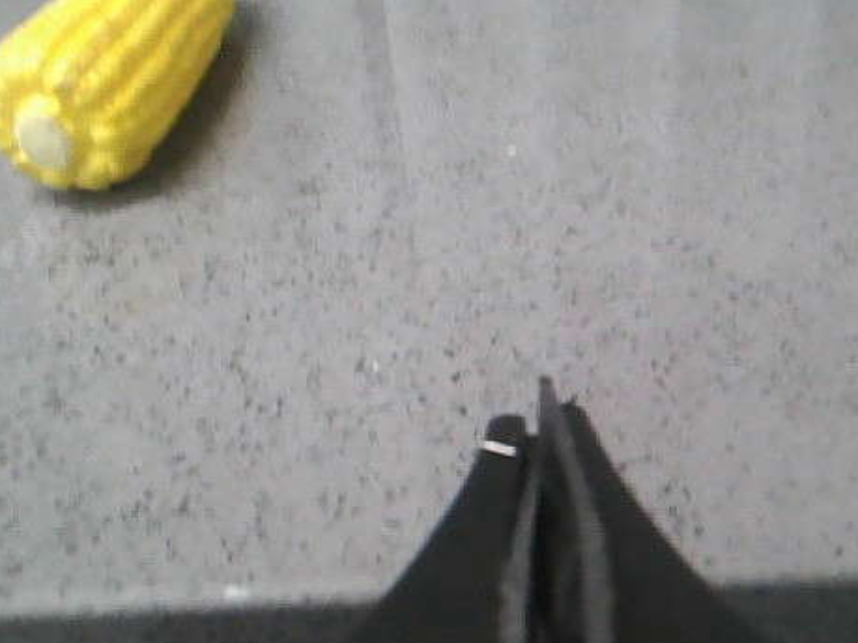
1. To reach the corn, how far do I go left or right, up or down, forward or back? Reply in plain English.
It needs 13.0 cm to the left, 1.6 cm up and 16.4 cm forward.
